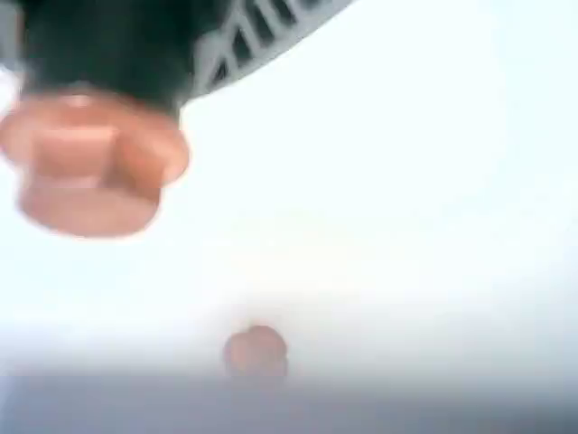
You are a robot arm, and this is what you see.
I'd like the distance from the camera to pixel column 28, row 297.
I'd say 10.0 in.
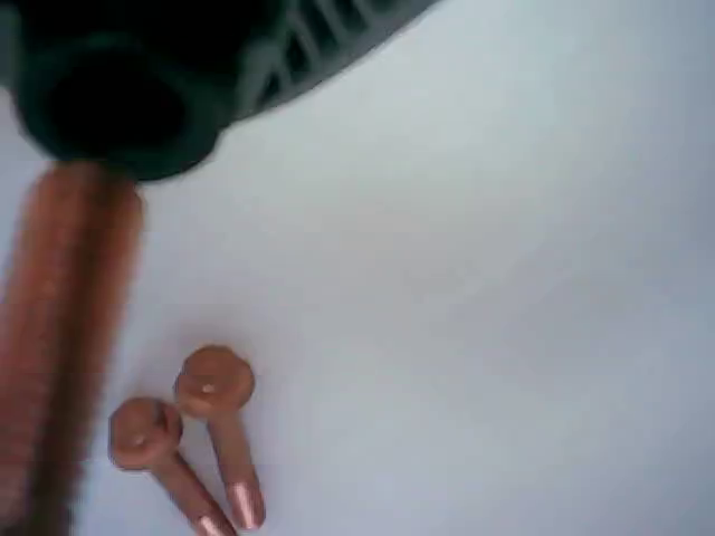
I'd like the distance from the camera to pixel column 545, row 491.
I'd say 7.7 in.
